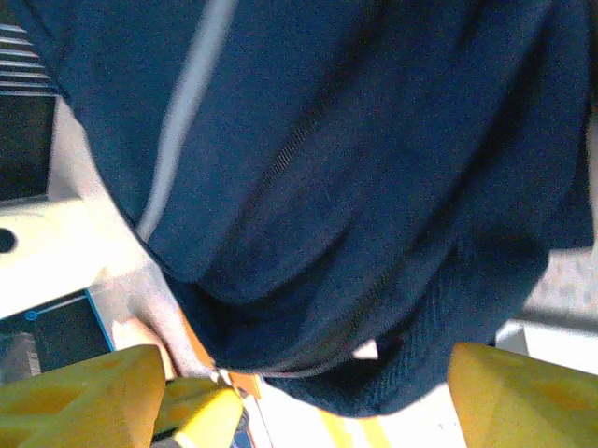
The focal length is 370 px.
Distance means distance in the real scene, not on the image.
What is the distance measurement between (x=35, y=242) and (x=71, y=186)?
12.9cm

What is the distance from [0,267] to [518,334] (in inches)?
22.18

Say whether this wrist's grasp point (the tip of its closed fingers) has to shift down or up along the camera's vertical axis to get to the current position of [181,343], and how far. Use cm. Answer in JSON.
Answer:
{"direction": "down", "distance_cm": 10.3}

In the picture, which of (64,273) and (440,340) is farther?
(64,273)

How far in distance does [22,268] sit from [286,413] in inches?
15.89

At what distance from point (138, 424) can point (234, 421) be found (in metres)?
0.127

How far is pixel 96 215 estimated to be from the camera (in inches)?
20.94

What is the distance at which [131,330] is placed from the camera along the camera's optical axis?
0.461 m

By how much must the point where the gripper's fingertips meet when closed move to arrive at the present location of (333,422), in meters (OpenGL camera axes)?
(0.022, -0.105, -0.168)

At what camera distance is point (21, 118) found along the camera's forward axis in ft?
1.811

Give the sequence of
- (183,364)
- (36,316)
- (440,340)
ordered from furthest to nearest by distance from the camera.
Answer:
(36,316) → (183,364) → (440,340)

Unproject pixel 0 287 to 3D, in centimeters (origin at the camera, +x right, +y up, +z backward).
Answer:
(-38.6, -7.6, -46.6)

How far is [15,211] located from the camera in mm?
502

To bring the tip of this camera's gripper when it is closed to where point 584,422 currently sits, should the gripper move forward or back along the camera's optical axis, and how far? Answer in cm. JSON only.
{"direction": "back", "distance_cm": 3.6}

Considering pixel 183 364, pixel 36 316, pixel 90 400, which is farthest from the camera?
pixel 36 316

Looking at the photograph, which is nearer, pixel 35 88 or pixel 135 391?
pixel 135 391

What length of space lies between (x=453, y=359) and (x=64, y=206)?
596mm

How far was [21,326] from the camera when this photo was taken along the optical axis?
0.671 m

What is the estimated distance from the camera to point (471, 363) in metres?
0.081

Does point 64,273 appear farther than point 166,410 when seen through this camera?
Yes

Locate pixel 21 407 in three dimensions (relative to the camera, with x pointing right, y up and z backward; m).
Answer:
(-0.051, -0.033, -0.066)

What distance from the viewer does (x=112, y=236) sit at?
0.507m

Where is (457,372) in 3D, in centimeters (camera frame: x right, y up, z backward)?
(3.8, -3.5, -8.8)

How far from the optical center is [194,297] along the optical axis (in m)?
0.228

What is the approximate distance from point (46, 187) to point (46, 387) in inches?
32.19

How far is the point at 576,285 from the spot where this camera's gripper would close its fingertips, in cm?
11.5

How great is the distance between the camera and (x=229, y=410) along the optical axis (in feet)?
0.632
